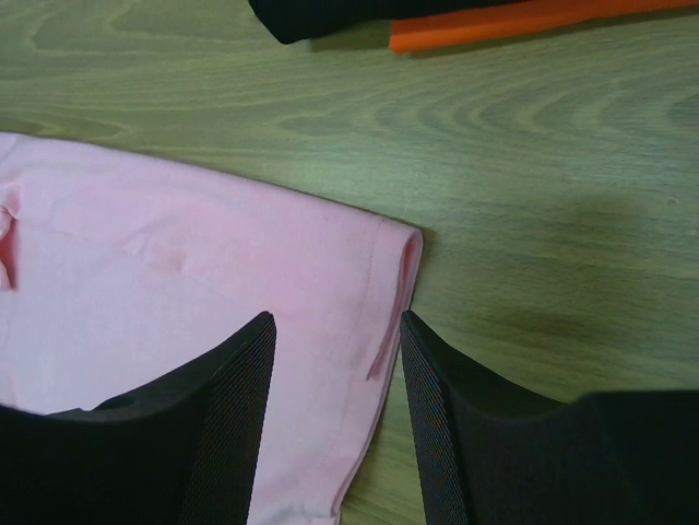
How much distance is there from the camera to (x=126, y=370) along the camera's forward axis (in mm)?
323

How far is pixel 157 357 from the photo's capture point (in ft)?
0.993

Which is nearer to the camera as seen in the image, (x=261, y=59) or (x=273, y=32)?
(x=273, y=32)

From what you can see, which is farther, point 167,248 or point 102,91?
point 102,91

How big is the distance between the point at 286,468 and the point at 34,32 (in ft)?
1.297

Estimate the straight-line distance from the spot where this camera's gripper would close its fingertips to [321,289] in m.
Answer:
0.079

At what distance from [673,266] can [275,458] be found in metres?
0.223

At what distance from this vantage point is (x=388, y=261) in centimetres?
19.7

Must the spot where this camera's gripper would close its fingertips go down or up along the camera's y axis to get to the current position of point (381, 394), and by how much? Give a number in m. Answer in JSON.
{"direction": "down", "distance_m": 0.046}

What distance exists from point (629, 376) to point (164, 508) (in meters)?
0.171

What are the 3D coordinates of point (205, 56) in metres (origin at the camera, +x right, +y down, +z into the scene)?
(-0.089, -0.128, 0.262)

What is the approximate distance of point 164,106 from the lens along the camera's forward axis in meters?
0.283

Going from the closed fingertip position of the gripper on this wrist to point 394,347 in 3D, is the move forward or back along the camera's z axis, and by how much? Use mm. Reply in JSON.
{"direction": "forward", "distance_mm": 64}

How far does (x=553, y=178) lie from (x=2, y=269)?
1.532ft

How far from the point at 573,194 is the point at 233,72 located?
198mm

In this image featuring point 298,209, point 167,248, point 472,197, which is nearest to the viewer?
point 472,197

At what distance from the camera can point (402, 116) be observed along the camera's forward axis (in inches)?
8.03

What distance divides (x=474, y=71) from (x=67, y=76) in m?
0.320

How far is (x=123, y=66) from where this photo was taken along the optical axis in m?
0.301

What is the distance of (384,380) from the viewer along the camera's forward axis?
0.216m

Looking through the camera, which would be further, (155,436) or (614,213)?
(614,213)

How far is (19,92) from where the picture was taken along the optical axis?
0.371 metres

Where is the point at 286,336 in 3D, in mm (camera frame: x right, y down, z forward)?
(-37, 40, 244)

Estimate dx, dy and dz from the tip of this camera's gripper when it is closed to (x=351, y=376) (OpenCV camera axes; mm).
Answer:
(5, 38, 75)

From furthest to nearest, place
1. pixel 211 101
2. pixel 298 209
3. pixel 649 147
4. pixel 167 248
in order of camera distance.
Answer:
pixel 167 248 → pixel 211 101 → pixel 298 209 → pixel 649 147

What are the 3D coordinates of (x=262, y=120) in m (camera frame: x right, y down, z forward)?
(-0.051, -0.082, 0.245)

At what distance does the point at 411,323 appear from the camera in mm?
131
